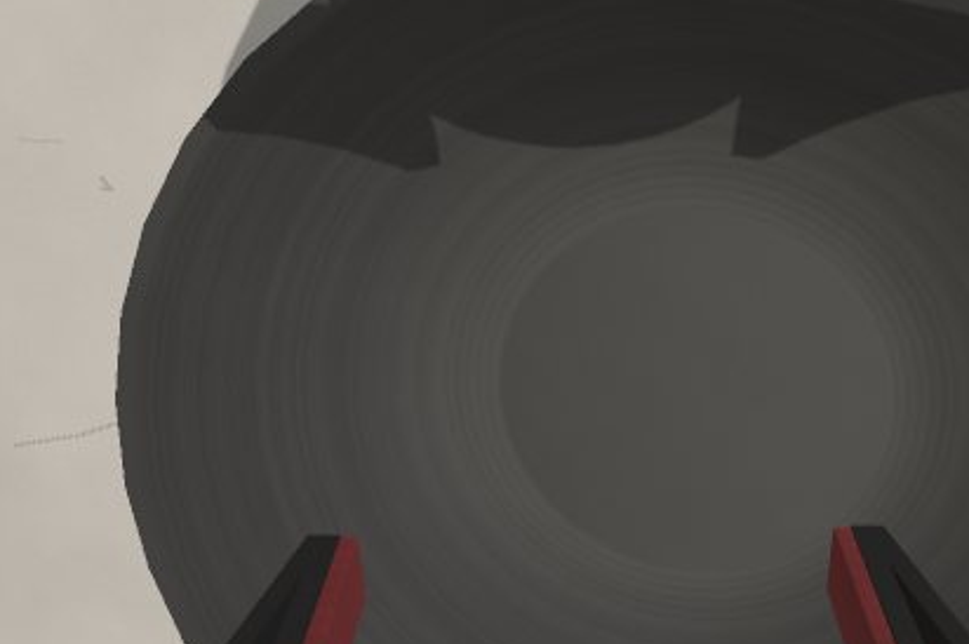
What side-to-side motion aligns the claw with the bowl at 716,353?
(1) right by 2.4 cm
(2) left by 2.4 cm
(1) right by 2.4 cm
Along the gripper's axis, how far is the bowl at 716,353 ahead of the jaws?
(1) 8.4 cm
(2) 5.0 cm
(1) 8.4 cm
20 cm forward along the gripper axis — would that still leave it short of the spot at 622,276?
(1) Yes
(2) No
(2) No
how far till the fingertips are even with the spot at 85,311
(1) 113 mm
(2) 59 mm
(1) 113 mm
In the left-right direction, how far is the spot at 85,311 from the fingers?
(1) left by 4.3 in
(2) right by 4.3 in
(1) left by 4.3 in
